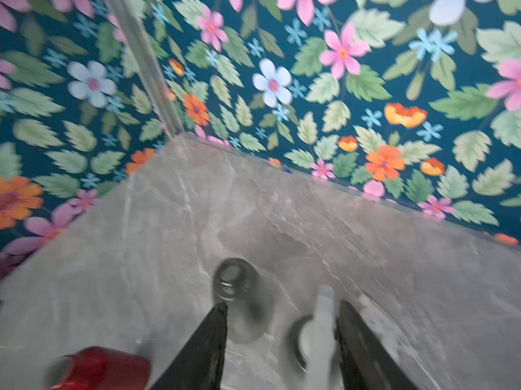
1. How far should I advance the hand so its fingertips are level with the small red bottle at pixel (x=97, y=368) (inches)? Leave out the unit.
2.4
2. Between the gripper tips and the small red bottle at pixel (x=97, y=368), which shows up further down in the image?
the small red bottle at pixel (x=97, y=368)
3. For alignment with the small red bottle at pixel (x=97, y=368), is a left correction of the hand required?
yes
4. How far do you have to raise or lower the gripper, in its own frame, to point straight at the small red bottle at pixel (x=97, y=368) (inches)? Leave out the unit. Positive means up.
-6.6
